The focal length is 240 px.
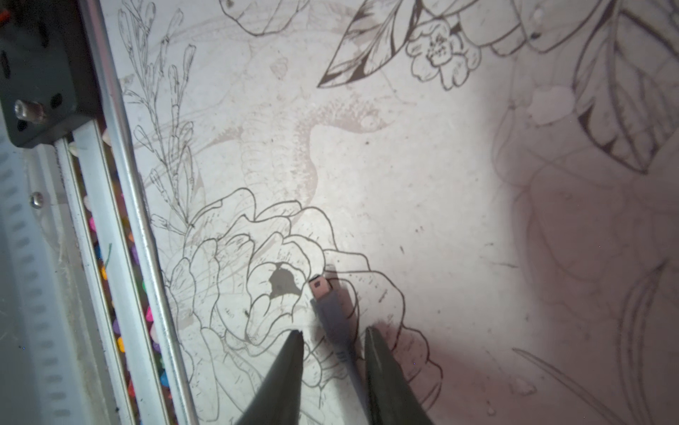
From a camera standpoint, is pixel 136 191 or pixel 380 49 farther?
pixel 136 191

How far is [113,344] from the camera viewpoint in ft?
0.477

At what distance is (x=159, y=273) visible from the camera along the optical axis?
0.430 feet

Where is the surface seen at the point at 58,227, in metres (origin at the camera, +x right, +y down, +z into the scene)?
(-0.168, 0.011, 0.145)

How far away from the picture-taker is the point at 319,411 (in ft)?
0.347

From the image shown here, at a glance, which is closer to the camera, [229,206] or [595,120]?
[595,120]

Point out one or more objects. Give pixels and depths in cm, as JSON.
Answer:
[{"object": "mini-USB plug", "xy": [324, 298], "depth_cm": 9.7}]

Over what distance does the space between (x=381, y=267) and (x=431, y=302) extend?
2.1cm

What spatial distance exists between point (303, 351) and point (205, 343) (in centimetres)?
5.9

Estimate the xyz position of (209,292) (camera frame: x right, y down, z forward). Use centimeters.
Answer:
(-6.2, 3.9, 12.0)

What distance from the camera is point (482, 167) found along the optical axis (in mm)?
81

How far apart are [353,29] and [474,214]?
0.078 meters

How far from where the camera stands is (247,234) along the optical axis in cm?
11.1

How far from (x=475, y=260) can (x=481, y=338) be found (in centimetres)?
2.6

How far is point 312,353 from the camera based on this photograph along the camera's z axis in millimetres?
105

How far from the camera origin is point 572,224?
0.075 metres

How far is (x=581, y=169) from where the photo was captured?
7.3cm
